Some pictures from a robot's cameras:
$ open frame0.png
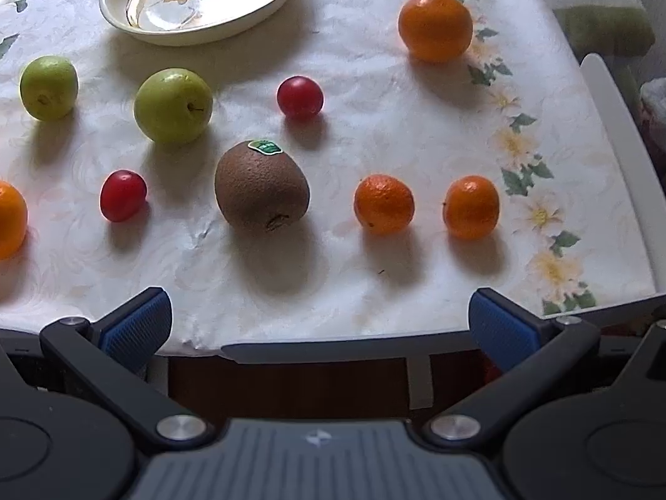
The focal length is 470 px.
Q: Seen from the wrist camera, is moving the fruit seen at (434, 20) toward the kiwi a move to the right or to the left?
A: Left
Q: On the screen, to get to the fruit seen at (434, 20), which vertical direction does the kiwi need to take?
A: Up
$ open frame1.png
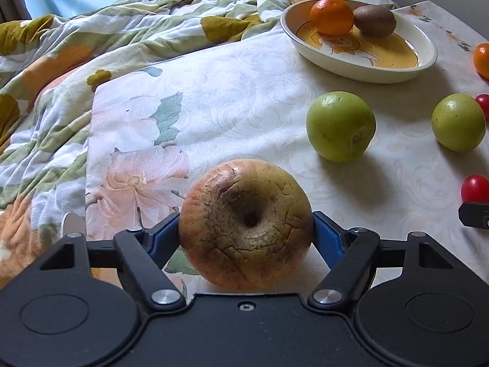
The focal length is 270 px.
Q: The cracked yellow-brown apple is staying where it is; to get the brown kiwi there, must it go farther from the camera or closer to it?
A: Closer
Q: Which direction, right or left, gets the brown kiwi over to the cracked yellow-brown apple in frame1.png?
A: Left
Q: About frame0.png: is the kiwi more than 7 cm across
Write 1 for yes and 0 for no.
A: 0
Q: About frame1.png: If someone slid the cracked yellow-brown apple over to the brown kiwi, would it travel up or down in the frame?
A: Up
